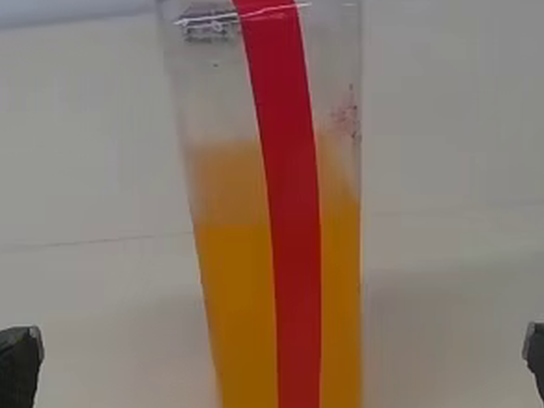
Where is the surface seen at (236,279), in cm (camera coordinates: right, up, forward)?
(-0.9, -1.8, 17.6)

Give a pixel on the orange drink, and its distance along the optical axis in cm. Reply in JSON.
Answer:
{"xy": [227, 305], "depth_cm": 18.0}

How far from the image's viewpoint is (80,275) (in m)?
0.31

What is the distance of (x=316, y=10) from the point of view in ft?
0.50

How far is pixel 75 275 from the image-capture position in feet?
1.01

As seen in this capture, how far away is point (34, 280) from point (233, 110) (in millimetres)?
184

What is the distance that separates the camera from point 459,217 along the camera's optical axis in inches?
12.69

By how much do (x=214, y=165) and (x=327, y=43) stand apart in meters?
0.04

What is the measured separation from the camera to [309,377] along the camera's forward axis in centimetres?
19.3

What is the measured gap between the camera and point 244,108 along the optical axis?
6.23 inches

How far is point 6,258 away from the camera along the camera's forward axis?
0.33 meters

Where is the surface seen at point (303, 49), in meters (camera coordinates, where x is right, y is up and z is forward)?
(0.006, 0.031, 0.154)

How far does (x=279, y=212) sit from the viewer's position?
16.9cm

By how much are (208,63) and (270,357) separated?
76mm

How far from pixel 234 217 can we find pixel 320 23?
0.05 metres
